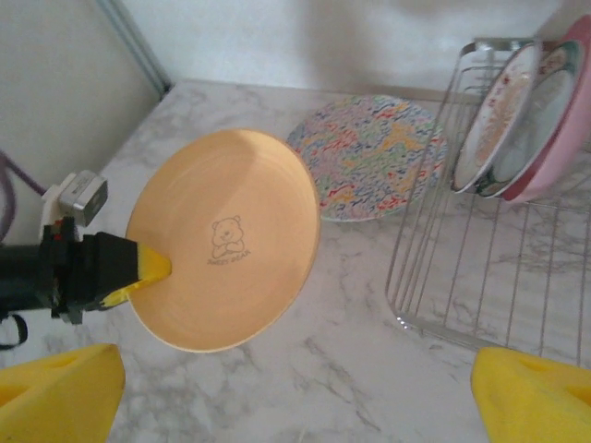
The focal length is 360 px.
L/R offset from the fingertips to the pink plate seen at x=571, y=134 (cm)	right by 23.4
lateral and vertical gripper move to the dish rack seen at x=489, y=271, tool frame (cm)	right by 22.7, then down by 15.8
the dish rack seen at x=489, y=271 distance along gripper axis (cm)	29.9
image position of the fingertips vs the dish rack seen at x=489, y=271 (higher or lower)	lower
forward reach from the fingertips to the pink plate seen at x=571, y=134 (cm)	24.7
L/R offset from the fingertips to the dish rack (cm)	right by 22.7
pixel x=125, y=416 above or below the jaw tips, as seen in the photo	below
